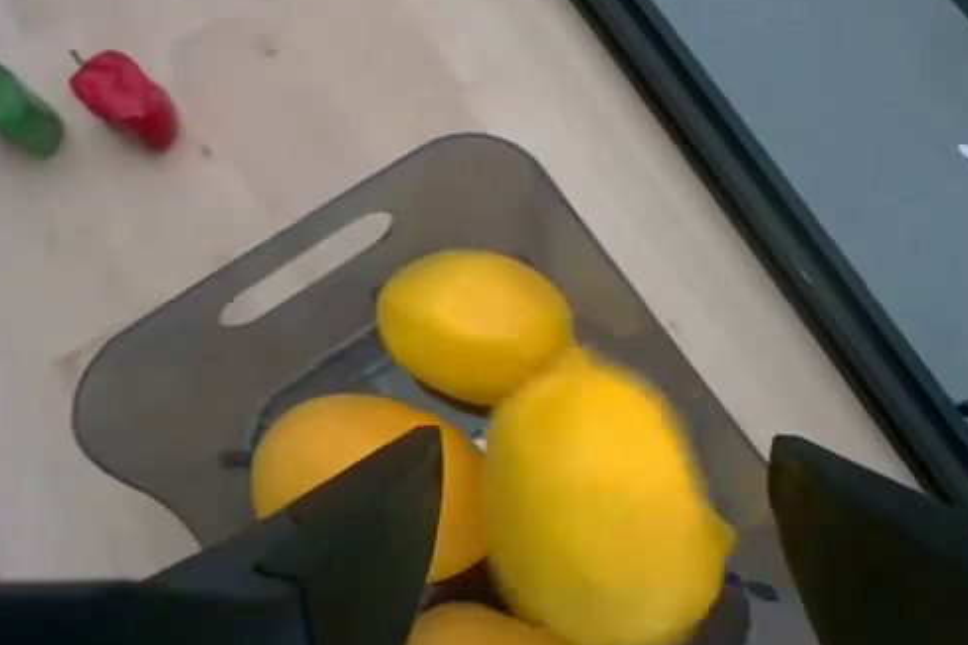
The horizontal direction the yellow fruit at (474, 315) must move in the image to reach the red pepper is left.
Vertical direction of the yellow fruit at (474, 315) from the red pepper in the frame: down
